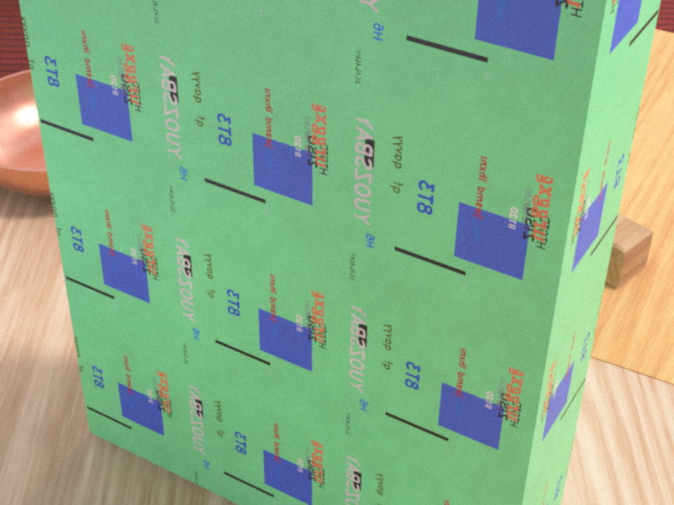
the point at [484, 357] depth estimate ... 38.5 cm
3D distance between the point at [658, 269] and the point at [53, 243] ... 33.8 cm
the point at [53, 243] camera range ... 65.9 cm
the point at [288, 250] / the point at [484, 357] distance ... 7.8 cm
